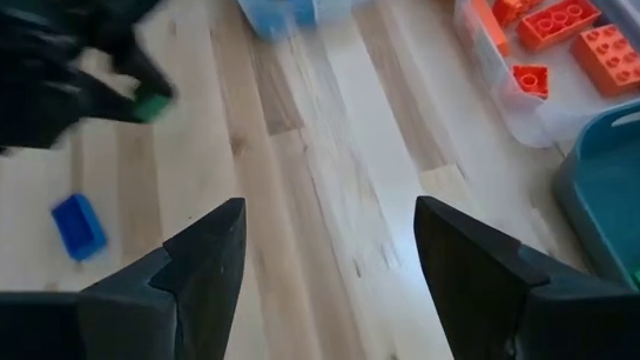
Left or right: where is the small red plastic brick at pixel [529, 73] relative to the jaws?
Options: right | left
right
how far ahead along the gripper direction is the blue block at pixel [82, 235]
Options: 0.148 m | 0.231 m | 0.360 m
0.231 m
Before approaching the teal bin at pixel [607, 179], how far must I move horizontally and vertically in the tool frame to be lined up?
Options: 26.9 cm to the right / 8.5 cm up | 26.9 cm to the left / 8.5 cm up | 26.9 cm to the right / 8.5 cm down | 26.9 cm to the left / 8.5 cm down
26.9 cm to the right / 8.5 cm down
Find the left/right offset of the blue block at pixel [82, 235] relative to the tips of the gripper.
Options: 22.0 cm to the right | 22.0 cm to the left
22.0 cm to the left
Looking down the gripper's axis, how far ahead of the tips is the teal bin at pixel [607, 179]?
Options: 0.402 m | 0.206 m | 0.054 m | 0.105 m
0.206 m
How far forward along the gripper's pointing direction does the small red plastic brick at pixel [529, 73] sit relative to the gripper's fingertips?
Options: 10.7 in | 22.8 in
10.7 in
